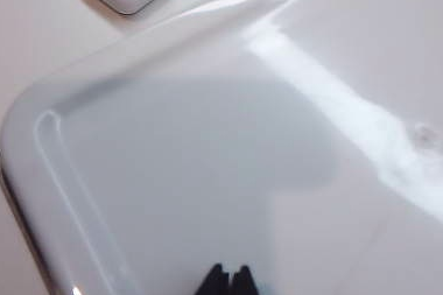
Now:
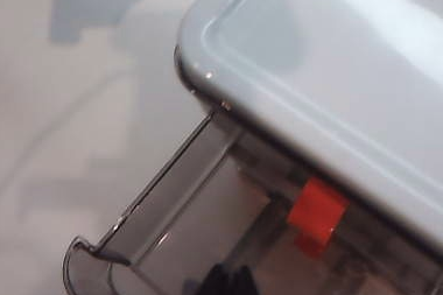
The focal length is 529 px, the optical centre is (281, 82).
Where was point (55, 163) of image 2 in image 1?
out of view
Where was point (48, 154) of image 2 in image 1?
out of view
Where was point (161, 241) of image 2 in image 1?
out of view
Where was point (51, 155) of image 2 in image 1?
out of view
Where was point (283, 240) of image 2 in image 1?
out of view
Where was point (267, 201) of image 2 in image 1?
out of view
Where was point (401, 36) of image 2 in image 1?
out of view
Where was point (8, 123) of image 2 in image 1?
out of view
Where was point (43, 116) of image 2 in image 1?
out of view
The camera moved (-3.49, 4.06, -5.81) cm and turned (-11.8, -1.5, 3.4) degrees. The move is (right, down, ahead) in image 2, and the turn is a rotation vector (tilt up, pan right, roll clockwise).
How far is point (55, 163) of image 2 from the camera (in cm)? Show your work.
Same point in image 1: out of view, so can't triangulate
Estimated depth ≈ 32.2 cm
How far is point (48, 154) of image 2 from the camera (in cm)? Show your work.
Same point in image 1: out of view, so can't triangulate
Estimated depth ≈ 32.5 cm
